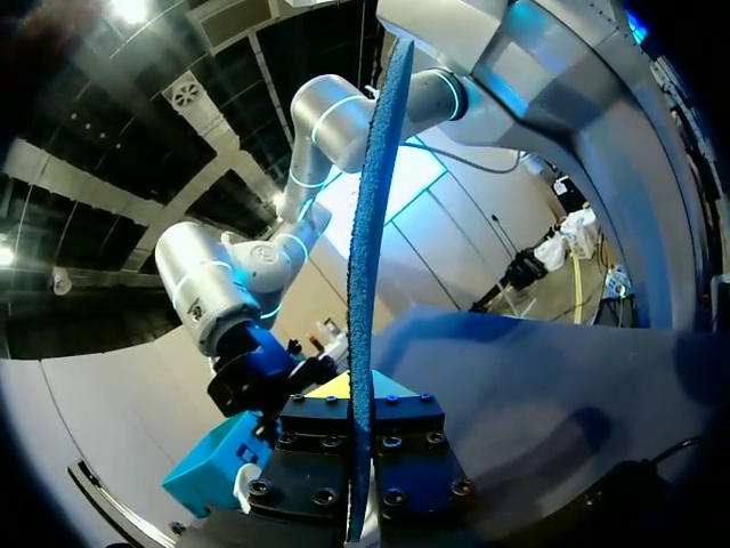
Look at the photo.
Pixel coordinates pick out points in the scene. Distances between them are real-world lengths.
How far apart, point to point, are point (240, 225) and point (460, 285)?
about 14.8 ft
Find the distance between point (449, 354) and the camera.
about 1.5 ft
Point (511, 336) and point (451, 299): distance?
about 6.4 ft
I want to know how far point (511, 336) is from the camera.
about 1.1 ft
Range to point (460, 285)?
about 7.1 ft
From where this photo was taken, how far away is point (451, 299)?
about 7.2 ft
